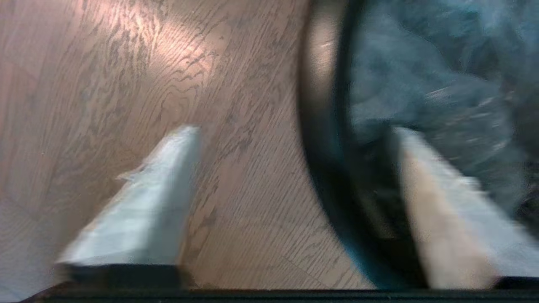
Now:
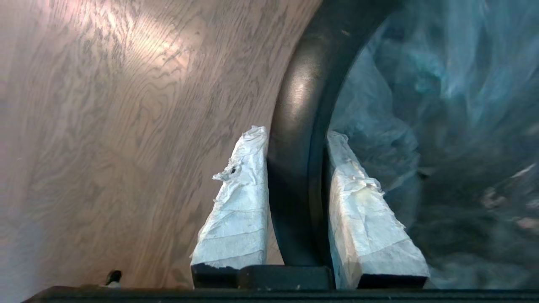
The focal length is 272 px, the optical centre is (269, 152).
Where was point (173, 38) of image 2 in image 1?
[198, 43]
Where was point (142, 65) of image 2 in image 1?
[166, 67]
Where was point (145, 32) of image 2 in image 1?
[171, 35]
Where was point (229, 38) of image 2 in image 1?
[253, 43]
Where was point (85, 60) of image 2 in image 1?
[111, 60]
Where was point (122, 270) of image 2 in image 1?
hidden
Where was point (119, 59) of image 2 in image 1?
[144, 61]
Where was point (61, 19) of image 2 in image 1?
[92, 21]
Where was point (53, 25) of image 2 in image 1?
[84, 26]
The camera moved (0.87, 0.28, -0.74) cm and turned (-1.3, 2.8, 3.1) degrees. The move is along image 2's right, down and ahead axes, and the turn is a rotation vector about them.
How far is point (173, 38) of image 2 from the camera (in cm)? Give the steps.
In image 1: (198, 43)
Lens distortion: small
Corrected for the turn = (198, 43) rotated by (1.3, -2.8, -3.1) degrees = (177, 39)
Parallax in x = 177 − 173 = 4 px, too small to triangulate
Estimated depth ≈ 48.4 cm
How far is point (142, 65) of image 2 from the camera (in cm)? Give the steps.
In image 1: (166, 67)
Lens distortion: small
Corrected for the turn = (166, 67) rotated by (1.3, -2.8, -3.1) degrees = (145, 65)
Parallax in x = 145 − 142 = 3 px, too small to triangulate
Estimated depth ≈ 50.5 cm
